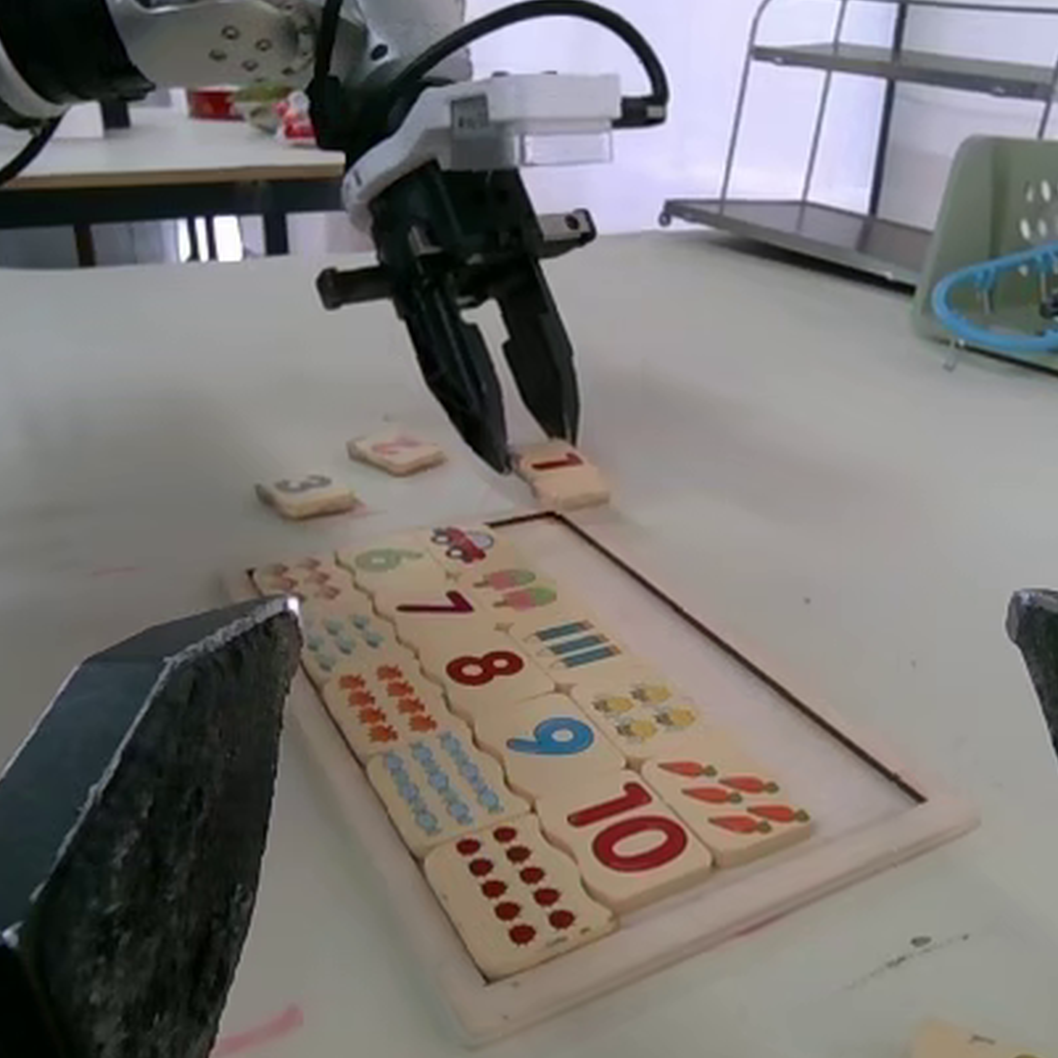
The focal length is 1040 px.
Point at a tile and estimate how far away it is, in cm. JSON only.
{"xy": [507, 885], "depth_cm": 21.4}
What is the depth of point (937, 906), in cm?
21.5
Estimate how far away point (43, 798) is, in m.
0.063
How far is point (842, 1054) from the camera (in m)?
0.183
